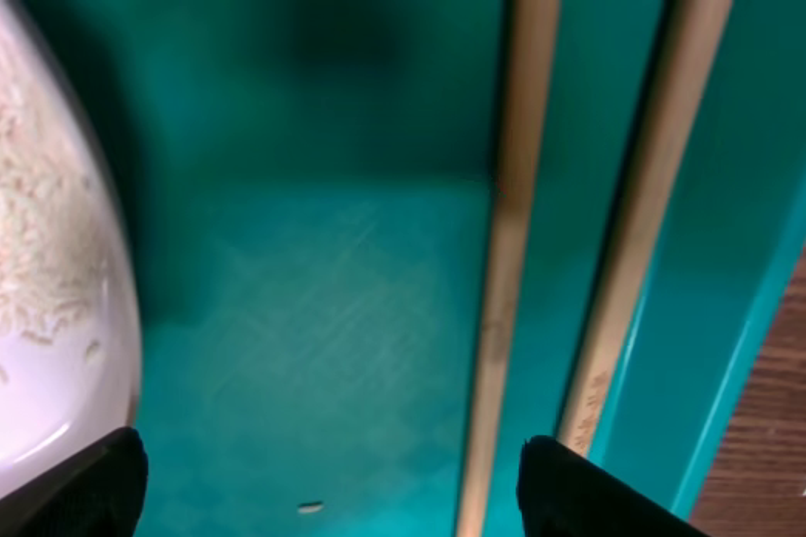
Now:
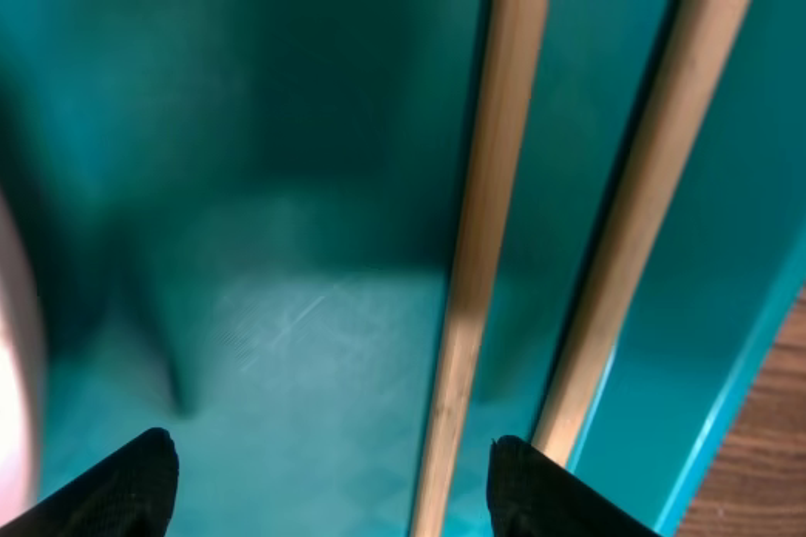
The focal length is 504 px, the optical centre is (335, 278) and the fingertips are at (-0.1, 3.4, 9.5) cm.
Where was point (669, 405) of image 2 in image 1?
[705, 320]
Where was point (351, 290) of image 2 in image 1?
[400, 205]
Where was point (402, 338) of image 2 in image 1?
[454, 250]
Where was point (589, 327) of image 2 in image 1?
[628, 234]
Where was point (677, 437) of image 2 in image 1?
[707, 364]
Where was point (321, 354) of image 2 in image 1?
[376, 274]
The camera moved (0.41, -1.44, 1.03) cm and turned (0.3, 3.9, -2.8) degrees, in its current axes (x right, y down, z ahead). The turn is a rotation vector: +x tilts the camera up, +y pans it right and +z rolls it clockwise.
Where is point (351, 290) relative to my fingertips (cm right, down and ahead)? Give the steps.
Match in image 1: (400, 205)
Lens distortion: small
Without the rotation = (400, 205) rotated by (-0.3, -3.9, 2.8) degrees = (369, 211)
Parallax in y = 211 - 290 = -79 px
Pixels from centre = 211 - 278 = -67 px
Depth = (focal length * move down - pixels from centre * move ahead) / parallax = (504 * (-1.44) - (-67) * 1.03) / (-79) = (-725.76 - (-69.01)) / (-79) = -656.75 / (-79) = 8.3 cm
Right of the camera = (x - centre x) * depth / focal length = (351 - 335) * 8.3 / 504 = 0.3 cm
Down from the camera = (y - centre y) * depth / focal length = (290 - 278) * 8.3 / 504 = 0.2 cm
From the fingertips = (right, down, depth) - fingertips = (0.3, 0.2, 8.3) - (-0.1, 3.4, 9.5) = (0.4, -3.2, -1.2) cm
Is that point where the fingertips would close? no
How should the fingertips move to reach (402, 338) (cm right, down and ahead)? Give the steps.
Match in image 1: (454, 250)
Lens distortion: small
Without the rotation = (454, 250) rotated by (-0.3, -3.9, 2.8) degrees = (419, 258)
Parallax in y = 258 - 338 = -80 px
Pixels from centre = 258 - 278 = -20 px
Depth = (focal length * move down - pixels from centre * move ahead) / parallax = (504 * (-1.44) - (-20) * 1.03) / (-80) = (-725.76 - (-20.6)) / (-80) = -705.16 / (-80) = 8.8 cm
Right of the camera = (x - centre x) * depth / focal length = (402 - 335) * 8.8 / 504 = 1.2 cm
Down from the camera = (y - centre y) * depth / focal length = (338 - 278) * 8.8 / 504 = 1.0 cm
From the fingertips = (right, down, depth) - fingertips = (1.2, 1.0, 8.8) - (-0.1, 3.4, 9.5) = (1.3, -2.4, -0.7) cm
Is that point where the fingertips would close? no
